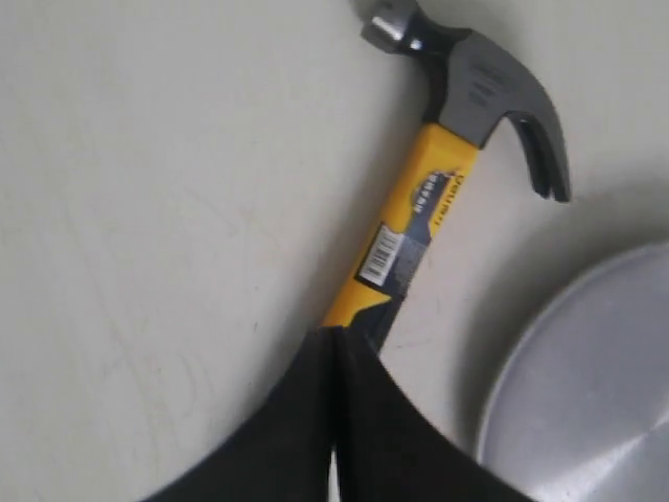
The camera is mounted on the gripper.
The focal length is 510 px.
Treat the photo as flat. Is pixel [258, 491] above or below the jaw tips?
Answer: Below
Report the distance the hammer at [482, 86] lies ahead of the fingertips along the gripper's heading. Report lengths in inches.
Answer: 4.1 in
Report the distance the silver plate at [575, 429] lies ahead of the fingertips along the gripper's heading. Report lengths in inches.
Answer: 4.1 in
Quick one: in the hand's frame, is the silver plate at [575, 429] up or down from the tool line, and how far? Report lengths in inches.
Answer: 4.3 in down
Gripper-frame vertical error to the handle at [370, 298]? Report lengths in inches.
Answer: 1.1 in down
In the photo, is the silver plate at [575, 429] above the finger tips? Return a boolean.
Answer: False
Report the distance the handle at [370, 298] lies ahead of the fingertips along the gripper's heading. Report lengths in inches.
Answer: 3.3 in
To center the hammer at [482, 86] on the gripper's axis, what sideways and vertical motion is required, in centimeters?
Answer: 5.6 cm to the right / 5.3 cm up
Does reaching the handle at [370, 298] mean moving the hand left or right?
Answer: Right
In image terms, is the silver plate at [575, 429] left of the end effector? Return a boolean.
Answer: False
